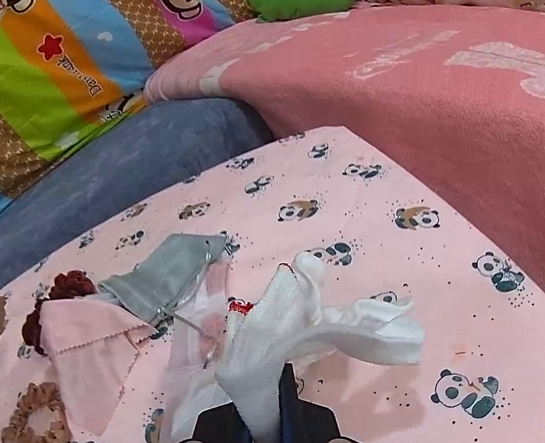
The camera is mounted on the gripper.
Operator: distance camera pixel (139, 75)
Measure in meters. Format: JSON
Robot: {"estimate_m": 0.916}
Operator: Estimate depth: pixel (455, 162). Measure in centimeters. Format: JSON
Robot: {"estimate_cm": 36.8}
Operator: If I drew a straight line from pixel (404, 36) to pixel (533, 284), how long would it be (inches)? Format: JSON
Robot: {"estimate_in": 20.1}
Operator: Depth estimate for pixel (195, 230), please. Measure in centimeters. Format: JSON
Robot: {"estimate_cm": 33.7}
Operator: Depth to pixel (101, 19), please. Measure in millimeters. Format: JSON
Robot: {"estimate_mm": 752}
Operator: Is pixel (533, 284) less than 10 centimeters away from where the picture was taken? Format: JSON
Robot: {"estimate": false}
